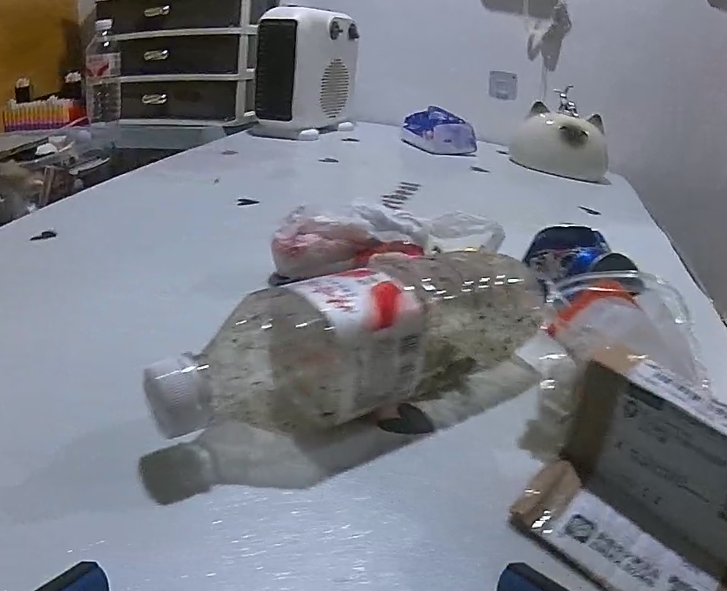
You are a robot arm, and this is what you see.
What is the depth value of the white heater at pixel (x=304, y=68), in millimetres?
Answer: Approximately 925 mm
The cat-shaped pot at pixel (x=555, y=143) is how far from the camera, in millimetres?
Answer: Approximately 940 mm
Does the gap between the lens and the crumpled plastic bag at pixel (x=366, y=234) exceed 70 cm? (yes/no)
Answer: No
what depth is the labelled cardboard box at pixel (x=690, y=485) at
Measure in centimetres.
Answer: Approximately 20.5 cm
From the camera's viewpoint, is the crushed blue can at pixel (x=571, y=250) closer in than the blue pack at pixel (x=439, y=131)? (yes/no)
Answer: Yes
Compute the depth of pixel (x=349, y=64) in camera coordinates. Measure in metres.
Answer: Approximately 1.047 m
